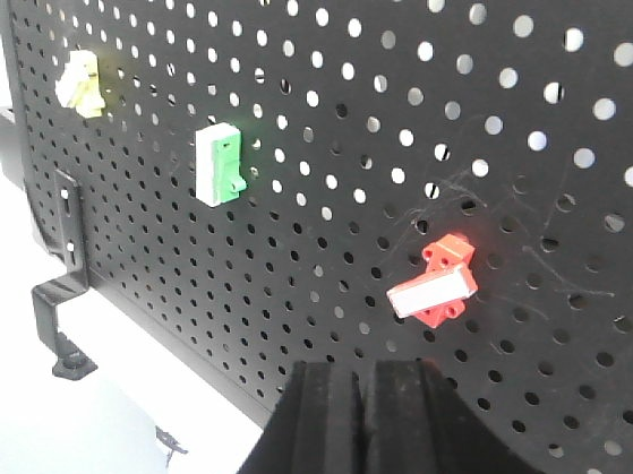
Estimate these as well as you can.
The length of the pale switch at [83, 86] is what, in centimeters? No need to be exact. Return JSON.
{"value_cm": 4}

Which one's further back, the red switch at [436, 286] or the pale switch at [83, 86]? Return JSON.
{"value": "pale switch"}

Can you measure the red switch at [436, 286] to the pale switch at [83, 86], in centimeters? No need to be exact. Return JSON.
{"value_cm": 25}

